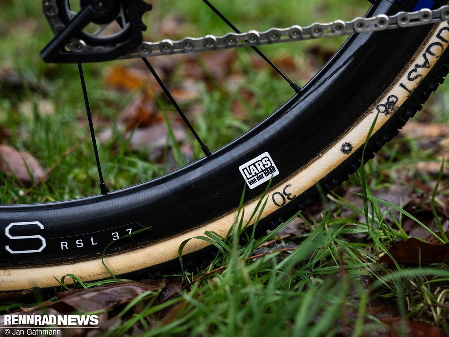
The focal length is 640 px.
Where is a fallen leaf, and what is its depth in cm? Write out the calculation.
Pixel: (156, 137)
Edges: (129, 144), (185, 129)
Size in the image = sqrt((185 - 129)**2 + (144 - 129)**2) = 58 px
True size ~ 5.2 cm
Depth = focal length * true size / size in the image = 640 * 5.2 / 58 = 57.4 cm
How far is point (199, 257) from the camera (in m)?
0.381
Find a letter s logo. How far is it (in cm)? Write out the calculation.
Pixel: (25, 237)
Edges: (5, 234), (45, 240)
Size in the image = sqrt((45 - 5)**2 + (240 - 234)**2) = 40 px
True size ~ 2.3 cm
Depth = focal length * true size / size in the image = 640 * 2.3 / 40 = 36.8 cm
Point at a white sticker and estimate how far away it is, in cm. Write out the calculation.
Pixel: (258, 170)
Edges: (243, 177), (273, 162)
Size in the image = sqrt((273 - 243)**2 + (177 - 162)**2) = 34 px
True size ~ 2.0 cm
Depth = focal length * true size / size in the image = 640 * 2.0 / 34 = 37.6 cm
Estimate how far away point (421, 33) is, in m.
0.364
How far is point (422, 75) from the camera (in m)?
0.368
